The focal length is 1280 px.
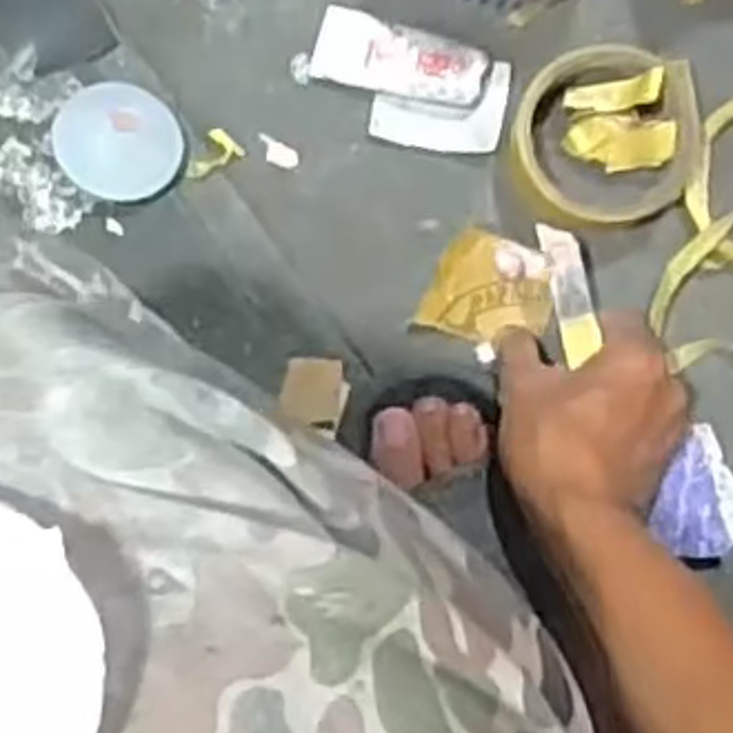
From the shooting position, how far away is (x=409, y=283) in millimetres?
664

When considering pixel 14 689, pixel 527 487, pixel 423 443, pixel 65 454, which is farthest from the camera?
pixel 423 443

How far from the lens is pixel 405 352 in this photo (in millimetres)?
662

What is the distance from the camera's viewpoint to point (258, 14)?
0.676 metres

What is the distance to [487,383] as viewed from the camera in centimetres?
64.5

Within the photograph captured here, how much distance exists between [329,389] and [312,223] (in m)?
0.089

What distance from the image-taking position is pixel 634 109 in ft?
2.092

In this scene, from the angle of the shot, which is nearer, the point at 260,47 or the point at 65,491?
the point at 65,491

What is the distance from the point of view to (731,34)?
0.677 metres

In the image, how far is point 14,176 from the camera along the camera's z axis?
66.1cm

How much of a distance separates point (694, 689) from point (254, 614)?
0.237m

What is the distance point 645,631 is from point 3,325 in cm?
29.5

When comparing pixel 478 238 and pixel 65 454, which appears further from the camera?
pixel 478 238

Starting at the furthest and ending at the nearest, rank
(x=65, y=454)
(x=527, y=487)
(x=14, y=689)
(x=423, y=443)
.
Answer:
(x=423, y=443) → (x=527, y=487) → (x=65, y=454) → (x=14, y=689)

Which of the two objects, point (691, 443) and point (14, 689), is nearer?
point (14, 689)

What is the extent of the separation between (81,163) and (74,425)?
1.364 ft

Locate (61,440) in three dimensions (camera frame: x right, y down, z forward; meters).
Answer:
(-0.060, 0.014, 0.252)

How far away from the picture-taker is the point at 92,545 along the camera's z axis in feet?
0.801

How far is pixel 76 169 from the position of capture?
646 mm

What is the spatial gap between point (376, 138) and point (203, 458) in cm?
42.2

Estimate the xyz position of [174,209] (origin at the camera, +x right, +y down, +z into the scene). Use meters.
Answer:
(-0.101, -0.083, 0.670)

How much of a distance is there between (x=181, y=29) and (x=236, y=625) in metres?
0.479

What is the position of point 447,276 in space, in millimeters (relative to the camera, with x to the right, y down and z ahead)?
(42, -47, 663)
